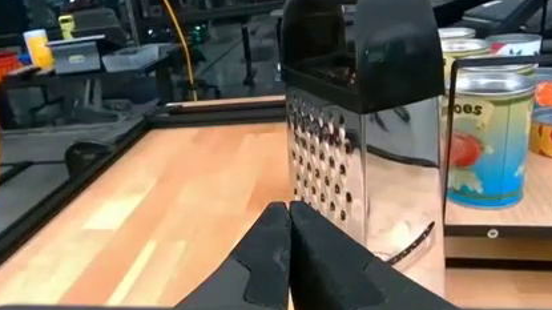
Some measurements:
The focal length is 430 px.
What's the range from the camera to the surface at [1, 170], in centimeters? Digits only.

287.3

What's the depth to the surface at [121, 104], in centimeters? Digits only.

293.3

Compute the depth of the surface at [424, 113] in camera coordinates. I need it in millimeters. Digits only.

238

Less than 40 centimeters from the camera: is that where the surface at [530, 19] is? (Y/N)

N

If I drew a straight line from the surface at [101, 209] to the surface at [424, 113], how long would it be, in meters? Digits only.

0.413

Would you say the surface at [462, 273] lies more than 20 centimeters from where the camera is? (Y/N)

Y

